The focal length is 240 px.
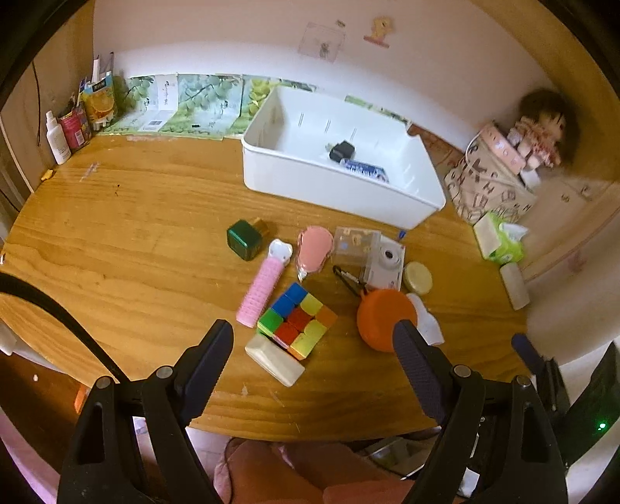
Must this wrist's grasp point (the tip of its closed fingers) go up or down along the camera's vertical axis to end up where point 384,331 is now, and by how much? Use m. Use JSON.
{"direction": "down", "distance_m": 0.044}

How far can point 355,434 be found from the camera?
216mm

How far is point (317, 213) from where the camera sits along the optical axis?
35.3cm

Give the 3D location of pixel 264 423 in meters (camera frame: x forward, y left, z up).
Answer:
(0.202, 0.048, -0.171)

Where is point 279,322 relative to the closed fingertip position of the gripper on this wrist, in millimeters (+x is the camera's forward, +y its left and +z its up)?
(78, 27, -22)

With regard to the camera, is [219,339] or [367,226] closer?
[219,339]

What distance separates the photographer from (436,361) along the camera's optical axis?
7.6 cm

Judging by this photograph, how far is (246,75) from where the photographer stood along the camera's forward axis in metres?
0.357

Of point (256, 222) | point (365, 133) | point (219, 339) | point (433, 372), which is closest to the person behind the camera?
point (433, 372)

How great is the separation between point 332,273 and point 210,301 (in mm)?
157

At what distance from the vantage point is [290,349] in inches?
7.95

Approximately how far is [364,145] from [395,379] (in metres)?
0.462

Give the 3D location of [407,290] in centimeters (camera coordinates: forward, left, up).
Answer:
(32.9, -14.3, -4.6)

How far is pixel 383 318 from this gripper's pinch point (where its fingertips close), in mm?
149

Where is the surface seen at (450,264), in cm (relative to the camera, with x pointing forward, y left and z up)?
(38.5, -25.6, -1.0)

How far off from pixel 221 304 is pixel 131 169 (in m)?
0.298

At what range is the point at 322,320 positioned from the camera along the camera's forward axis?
0.219 m

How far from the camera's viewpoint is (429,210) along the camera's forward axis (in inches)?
12.82

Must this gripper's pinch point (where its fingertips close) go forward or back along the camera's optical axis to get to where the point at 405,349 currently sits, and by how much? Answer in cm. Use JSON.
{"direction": "back", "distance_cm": 3.4}

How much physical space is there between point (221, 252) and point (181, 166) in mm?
185

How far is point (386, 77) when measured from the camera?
346 millimetres

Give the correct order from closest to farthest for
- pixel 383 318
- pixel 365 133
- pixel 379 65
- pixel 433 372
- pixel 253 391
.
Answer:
pixel 433 372 < pixel 253 391 < pixel 383 318 < pixel 379 65 < pixel 365 133

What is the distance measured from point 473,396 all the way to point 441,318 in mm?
311

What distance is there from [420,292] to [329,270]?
0.456ft

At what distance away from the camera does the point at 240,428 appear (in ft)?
0.633

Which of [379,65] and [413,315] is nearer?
[413,315]

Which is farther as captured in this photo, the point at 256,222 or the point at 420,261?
the point at 420,261
